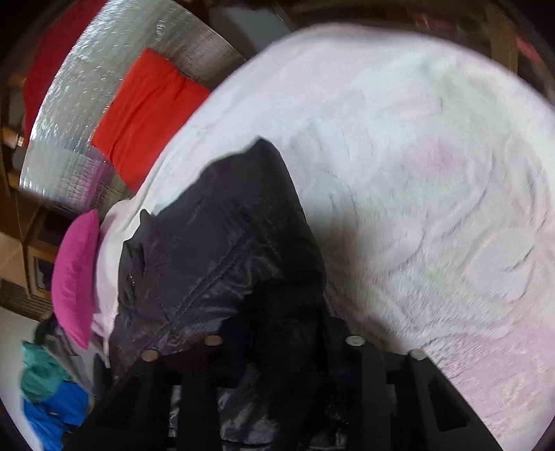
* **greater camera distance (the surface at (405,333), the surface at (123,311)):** surface at (123,311)
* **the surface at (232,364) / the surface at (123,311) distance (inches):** 13
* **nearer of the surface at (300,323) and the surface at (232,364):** surface at (232,364)
